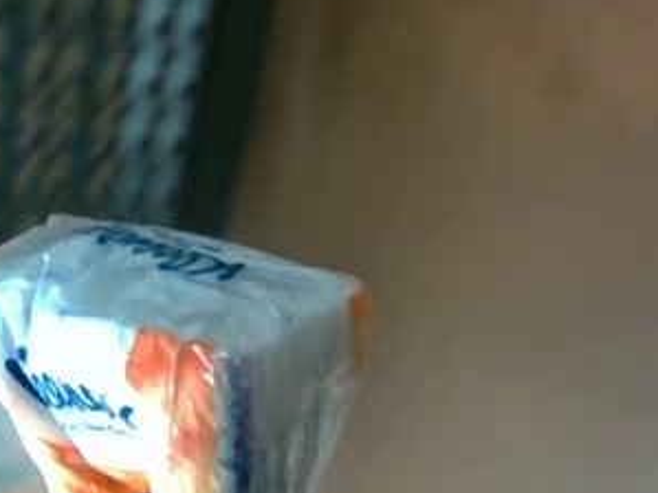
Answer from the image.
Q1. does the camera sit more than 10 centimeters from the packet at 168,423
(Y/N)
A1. N

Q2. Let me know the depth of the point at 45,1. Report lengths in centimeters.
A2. ~38.1 centimeters

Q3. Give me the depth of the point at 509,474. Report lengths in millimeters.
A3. ~240 millimeters

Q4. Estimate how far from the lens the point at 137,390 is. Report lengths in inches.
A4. ~2.7 inches

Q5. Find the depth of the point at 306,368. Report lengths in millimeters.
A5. ~71 millimeters

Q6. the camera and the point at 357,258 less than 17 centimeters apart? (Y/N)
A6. N

